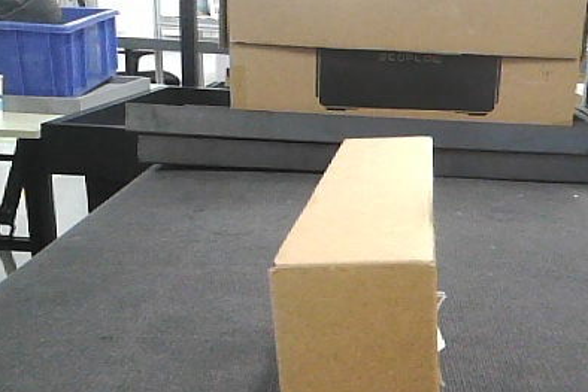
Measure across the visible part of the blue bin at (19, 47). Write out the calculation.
Physical span ≈ 15.2 cm
Endpoints: (19, 22), (20, 95)
Apparent span = √((20 - 19)² + (95 - 22)²) = 73 px
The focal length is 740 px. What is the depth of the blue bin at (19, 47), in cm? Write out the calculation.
Depth = focal length · physical span / apparent span = 740 · 15.2 / 73 = 154.1 cm
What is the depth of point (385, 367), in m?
0.263
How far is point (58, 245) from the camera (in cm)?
70.0
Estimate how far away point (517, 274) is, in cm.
66.4
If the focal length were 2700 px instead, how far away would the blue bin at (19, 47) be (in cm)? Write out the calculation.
Depth = focal length · physical span / apparent span = 2700 · 15.2 / 73 = 562.2 cm
